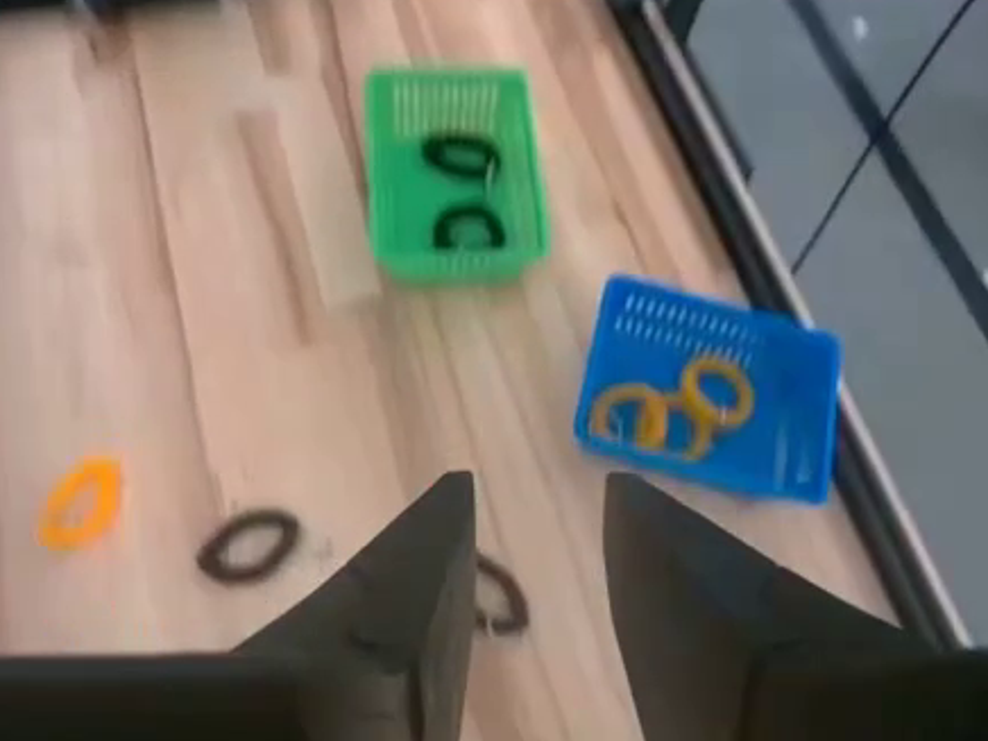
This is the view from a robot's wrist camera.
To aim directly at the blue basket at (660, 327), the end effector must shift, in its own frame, down.
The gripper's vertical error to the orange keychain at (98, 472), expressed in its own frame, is 156 mm down.
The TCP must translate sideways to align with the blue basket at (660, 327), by 113 mm right.
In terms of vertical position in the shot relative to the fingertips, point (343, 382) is further up.
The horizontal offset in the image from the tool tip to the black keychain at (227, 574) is 157 mm left.
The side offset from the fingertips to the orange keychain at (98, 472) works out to 243 mm left.
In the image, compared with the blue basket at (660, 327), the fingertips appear lower.
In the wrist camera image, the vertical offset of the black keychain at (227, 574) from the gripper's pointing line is 204 mm down.
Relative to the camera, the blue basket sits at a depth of 493 mm.
